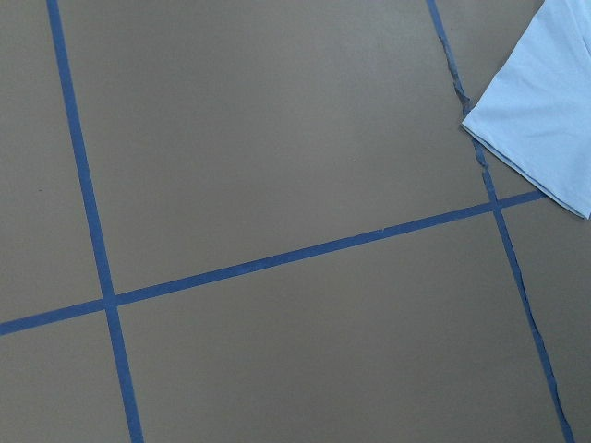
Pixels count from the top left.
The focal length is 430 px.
The surface at column 589, row 350 lies at roughly 45.5cm from the camera.
The photo places the surface at column 243, row 222 at a depth of 41.6cm.
The surface at column 97, row 271 appears at a camera distance of 38.6cm.
Comparing how far the surface at column 182, row 35 and the surface at column 111, row 354 are from the camera, the farther is the surface at column 182, row 35.
In terms of distance to the camera, between the surface at column 487, row 304 and the surface at column 552, row 48 the larger belongs to the surface at column 552, row 48.
